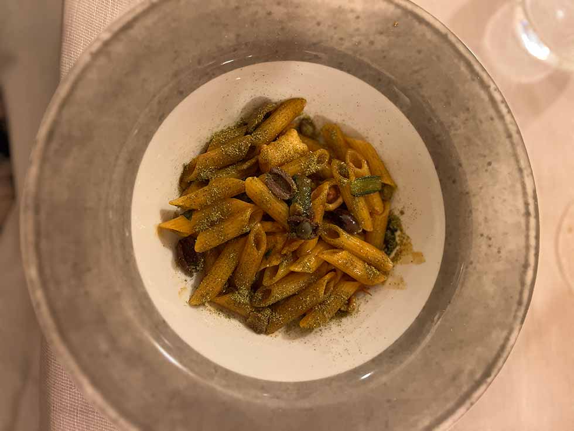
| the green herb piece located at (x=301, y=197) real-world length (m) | 0.02 |
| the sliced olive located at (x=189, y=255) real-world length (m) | 0.02 |
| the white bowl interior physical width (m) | 0.18 |
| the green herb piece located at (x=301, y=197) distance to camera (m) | 0.38 |
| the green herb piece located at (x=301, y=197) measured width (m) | 0.01 |
